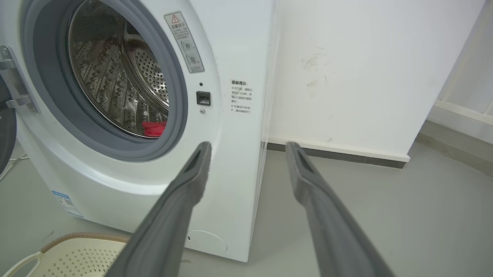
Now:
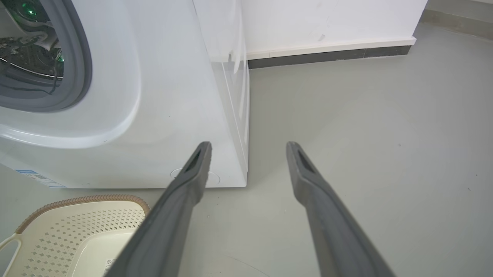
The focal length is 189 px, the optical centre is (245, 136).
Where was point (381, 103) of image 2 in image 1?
[377, 208]
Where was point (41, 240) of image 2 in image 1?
[54, 264]
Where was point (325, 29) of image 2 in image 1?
[334, 135]
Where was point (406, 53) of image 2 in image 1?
[401, 167]
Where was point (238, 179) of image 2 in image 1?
[243, 252]
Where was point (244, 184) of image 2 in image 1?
[246, 259]
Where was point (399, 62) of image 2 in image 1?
[395, 173]
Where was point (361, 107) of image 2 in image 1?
[359, 208]
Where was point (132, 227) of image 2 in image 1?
hidden
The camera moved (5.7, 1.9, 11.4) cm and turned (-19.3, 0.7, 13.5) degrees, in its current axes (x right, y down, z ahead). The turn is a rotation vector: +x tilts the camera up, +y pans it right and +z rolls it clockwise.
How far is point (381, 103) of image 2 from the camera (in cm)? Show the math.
Match in image 1: (377, 208)
Lens distortion: small
Without the rotation = (377, 208) rotated by (19.3, -0.7, -13.5) degrees = (374, 111)
Shift in y = 111 - 103 = 8 px, too small to triangulate
Depth by eye: about 63.0 cm
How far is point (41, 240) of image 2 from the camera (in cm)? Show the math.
Match in image 1: (54, 264)
Lens distortion: too large to triangulate
Depth by eye: about 37.7 cm
